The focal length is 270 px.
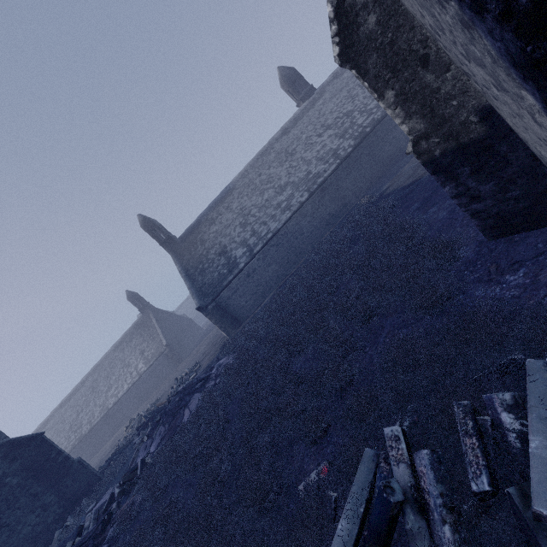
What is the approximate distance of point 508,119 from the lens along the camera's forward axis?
10.2 ft

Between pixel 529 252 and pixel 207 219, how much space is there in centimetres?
2367

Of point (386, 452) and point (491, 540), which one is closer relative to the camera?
point (491, 540)

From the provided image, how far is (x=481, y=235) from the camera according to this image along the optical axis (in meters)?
5.25

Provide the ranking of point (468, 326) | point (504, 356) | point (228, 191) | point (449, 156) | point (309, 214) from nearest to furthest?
1. point (504, 356)
2. point (468, 326)
3. point (449, 156)
4. point (309, 214)
5. point (228, 191)

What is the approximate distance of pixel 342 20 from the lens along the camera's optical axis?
12.6ft

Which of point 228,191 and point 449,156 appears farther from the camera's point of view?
point 228,191

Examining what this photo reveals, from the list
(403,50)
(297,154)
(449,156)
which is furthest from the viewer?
(297,154)

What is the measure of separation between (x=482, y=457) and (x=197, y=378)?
14.7 metres

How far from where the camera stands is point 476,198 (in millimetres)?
4516

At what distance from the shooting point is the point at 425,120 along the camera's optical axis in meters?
4.14

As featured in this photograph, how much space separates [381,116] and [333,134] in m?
3.57

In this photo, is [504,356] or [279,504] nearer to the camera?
[504,356]

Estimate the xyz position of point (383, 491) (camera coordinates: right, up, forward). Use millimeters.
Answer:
(964, -1917, 2400)

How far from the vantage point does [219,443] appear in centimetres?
675

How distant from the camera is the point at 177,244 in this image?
25.1m

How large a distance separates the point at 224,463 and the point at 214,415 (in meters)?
2.58

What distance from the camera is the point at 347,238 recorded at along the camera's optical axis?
1304cm

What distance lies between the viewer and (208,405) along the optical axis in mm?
10500

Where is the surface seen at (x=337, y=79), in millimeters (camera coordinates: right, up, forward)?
(5897, 17928, 25328)

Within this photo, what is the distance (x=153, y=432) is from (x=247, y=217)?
15.7m

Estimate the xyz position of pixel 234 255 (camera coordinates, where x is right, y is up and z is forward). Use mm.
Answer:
(-2988, 1412, 21016)

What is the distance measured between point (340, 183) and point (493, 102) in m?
17.9
